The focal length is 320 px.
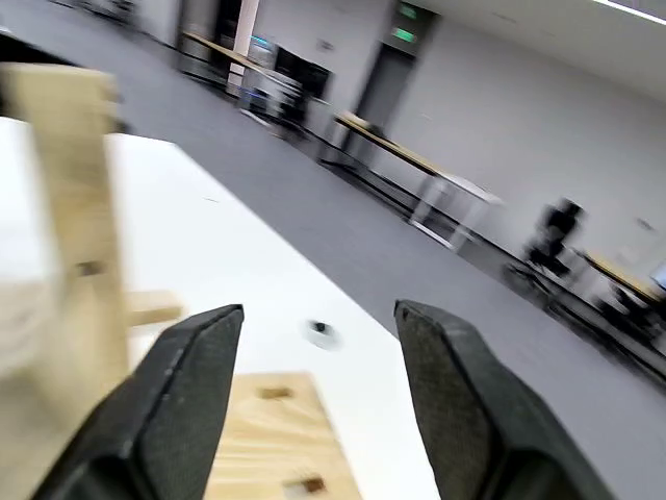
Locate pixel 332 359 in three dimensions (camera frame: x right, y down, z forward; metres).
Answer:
(0.002, 0.112, 0.404)

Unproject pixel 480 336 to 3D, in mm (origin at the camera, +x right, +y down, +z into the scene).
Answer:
(33, 14, 70)

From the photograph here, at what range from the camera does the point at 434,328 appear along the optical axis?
0.240ft

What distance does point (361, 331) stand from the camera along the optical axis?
0.468m

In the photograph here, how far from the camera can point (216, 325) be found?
3.21 inches

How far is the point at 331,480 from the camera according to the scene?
0.251 metres

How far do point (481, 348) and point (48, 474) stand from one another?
0.262 ft

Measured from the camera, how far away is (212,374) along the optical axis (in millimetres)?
79

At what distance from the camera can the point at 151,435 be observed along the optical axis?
57 millimetres

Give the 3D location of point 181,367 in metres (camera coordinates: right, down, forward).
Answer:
(-0.030, 0.019, 0.065)

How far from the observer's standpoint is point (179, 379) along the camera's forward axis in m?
0.064

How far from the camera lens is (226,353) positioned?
3.46 inches

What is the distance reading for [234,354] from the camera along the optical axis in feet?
0.311

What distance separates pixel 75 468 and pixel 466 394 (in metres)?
0.067

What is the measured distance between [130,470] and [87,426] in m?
0.012
